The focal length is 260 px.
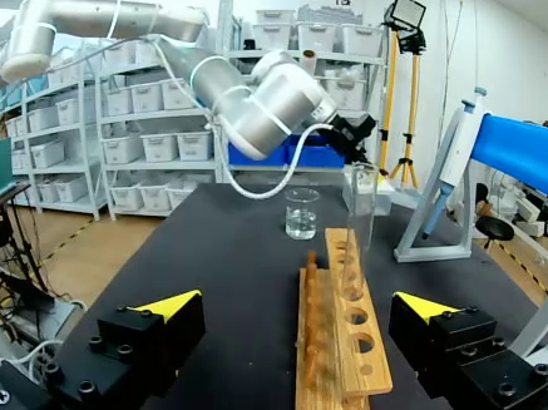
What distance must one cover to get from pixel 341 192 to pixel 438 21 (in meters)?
2.48

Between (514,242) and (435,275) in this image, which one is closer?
(435,275)

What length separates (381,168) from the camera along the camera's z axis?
1793 mm

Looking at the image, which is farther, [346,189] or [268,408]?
[346,189]

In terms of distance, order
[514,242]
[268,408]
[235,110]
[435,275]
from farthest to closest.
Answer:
[514,242]
[235,110]
[435,275]
[268,408]

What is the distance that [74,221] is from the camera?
7.229 ft

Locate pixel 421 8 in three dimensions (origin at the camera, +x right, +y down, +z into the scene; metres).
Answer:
(0.969, -1.357, 1.219)

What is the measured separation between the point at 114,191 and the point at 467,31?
3.80 metres

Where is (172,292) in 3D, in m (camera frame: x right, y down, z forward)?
(-0.151, 0.127, 0.354)

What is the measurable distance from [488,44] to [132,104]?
11.827 feet

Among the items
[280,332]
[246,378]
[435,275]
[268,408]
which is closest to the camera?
[268,408]

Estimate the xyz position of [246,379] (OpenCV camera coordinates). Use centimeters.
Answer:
(-3.2, 17.9, 22.9)

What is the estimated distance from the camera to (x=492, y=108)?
200.6 centimetres

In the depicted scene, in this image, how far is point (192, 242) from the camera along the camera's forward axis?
0.49 m

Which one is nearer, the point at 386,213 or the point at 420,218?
the point at 420,218

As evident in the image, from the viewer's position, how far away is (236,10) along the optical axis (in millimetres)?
1942

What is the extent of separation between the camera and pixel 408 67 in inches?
78.11

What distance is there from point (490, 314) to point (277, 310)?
1.032 feet

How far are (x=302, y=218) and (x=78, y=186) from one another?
295.8 centimetres

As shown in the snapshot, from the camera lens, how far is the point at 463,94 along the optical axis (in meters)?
2.02

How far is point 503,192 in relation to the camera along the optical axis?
210.1 cm

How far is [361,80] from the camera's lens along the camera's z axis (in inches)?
63.00

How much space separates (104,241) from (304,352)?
2.20m
